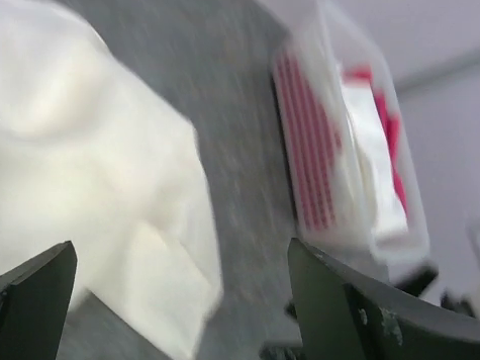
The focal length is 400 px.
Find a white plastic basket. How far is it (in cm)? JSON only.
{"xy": [328, 47], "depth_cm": 48.5}
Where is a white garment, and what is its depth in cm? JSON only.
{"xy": [10, 141], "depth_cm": 23.9}
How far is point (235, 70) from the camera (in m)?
0.519
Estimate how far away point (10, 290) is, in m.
0.097
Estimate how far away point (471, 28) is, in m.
0.692
